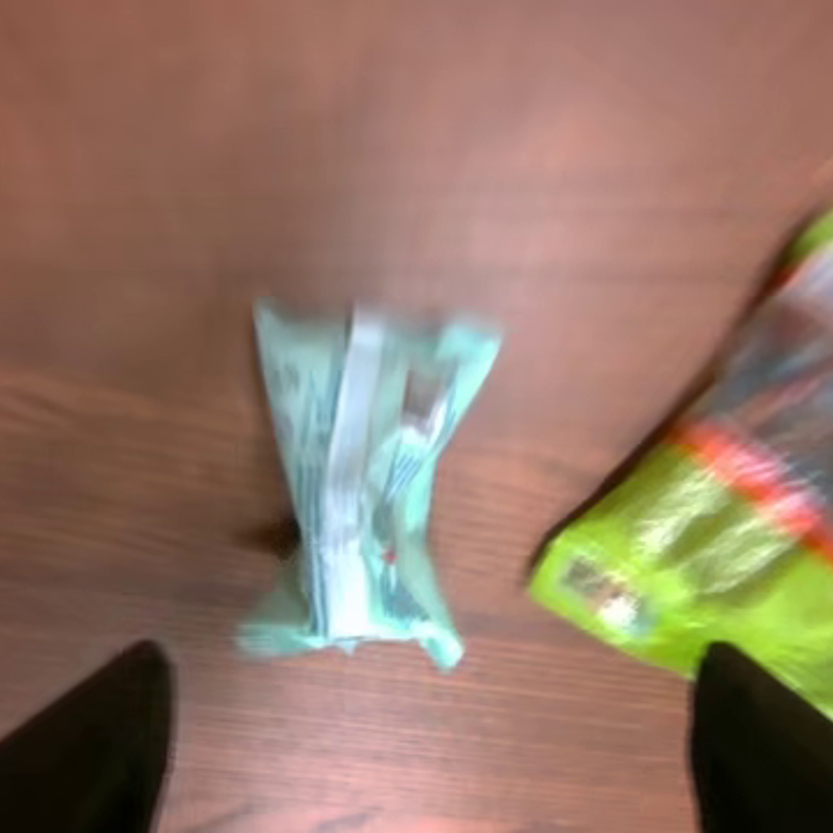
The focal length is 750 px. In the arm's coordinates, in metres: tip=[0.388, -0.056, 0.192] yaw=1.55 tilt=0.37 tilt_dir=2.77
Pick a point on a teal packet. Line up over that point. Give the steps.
Teal packet: pixel (362, 473)
Going straight down, the gripper lands at: (355, 465)
Offset right in the image: about 0.002 m
Offset up in the image: about -0.003 m
Image right, in the arm's axes = (cos(yaw), sin(yaw)) = (cos(1.55), sin(1.55)) = (0.021, 1.000)
Image up, in the arm's axes = (-sin(yaw), cos(yaw)) = (-1.000, 0.021)
Move = offset right * image right + offset up * image up = 0.002 * (0.021, 1.000) + (-0.003) * (-1.000, 0.021) = (0.003, 0.002) m
Goal = tip + move = (0.388, -0.056) + (0.003, 0.002) = (0.391, -0.054) m
Distance to move = sqrt(0.003^2 + 0.002^2) = 0.004 m
Lined up before the move (within 0.02 m)? 0.004 < 0.02, so yes
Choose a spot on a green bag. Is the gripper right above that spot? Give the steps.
Green bag: pixel (790, 484)
Going straight down, the gripper lands at: (355, 465)
Offset right in the image: about 0.158 m
Offset up in the image: about -0.010 m
Image right, in the arm's axes = (cos(yaw), sin(yaw)) = (cos(1.55), sin(1.55)) = (0.021, 1.000)
Image up, in the arm's axes = (-sin(yaw), cos(yaw)) = (-1.000, 0.021)
Move = offset right * image right + offset up * image up = 0.158 * (0.021, 1.000) + (-0.010) * (-1.000, 0.021) = (0.013, 0.158) m
Goal = tip + move = (0.388, -0.056) + (0.013, 0.158) = (0.401, 0.102) m
Distance to move = sqrt(0.013^2 + 0.158^2) = 0.159 m
Lined up (within 0.02 m)? 0.159 >= 0.02, so no
